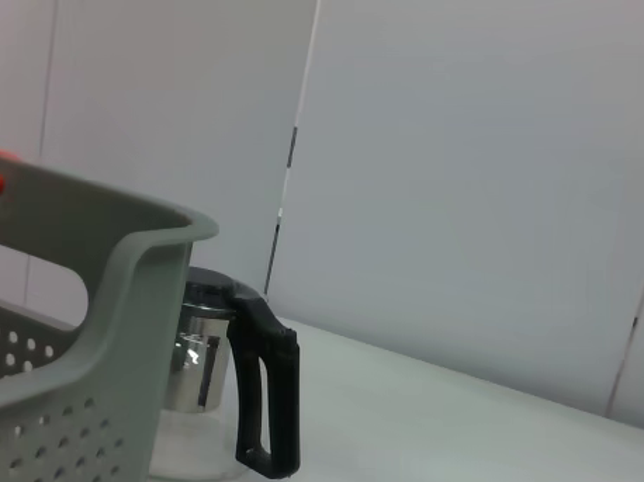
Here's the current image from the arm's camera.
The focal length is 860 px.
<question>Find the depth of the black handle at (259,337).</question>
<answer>496 millimetres.</answer>
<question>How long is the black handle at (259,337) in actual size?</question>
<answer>109 millimetres.</answer>
